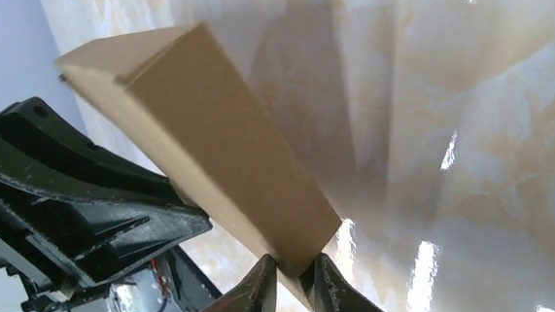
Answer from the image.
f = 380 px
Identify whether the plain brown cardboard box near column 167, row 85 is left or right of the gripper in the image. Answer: Should be left.
